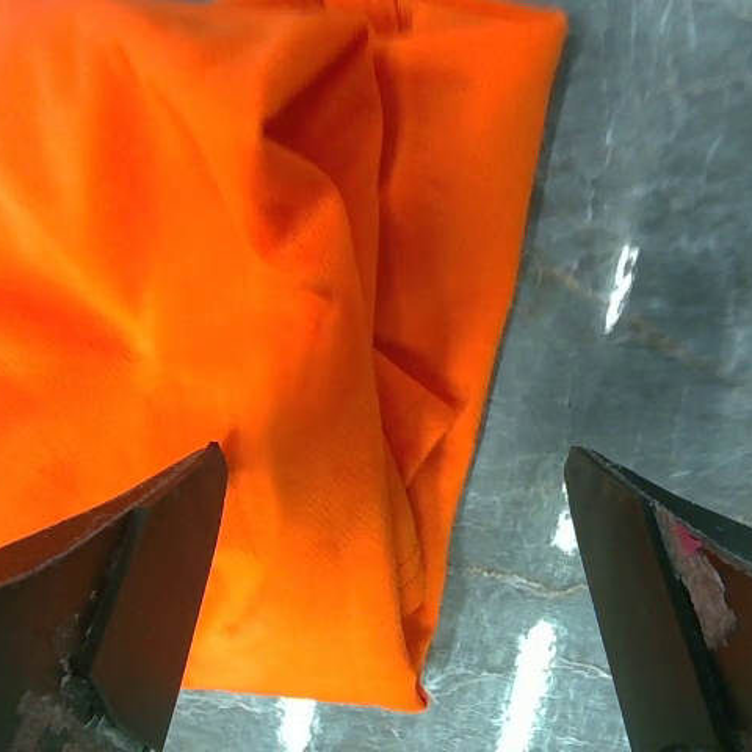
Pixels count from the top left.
Would the tool's pointing direction hit within 40 millimetres of the orange cloth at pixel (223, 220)? -> no
how far do the fingers have to go forward to get to the orange cloth
[mm] A rough figure will do. -> 31 millimetres
